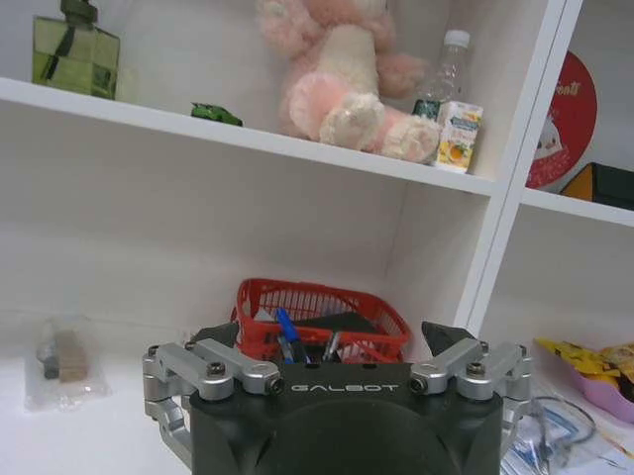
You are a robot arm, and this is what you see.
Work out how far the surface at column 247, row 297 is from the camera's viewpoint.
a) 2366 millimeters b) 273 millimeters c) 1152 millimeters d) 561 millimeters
d)
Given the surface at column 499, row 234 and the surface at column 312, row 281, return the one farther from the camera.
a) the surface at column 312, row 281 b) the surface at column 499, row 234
a)
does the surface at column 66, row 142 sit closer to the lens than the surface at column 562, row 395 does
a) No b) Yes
b)
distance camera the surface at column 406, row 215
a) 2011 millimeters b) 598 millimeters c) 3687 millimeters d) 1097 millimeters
b)
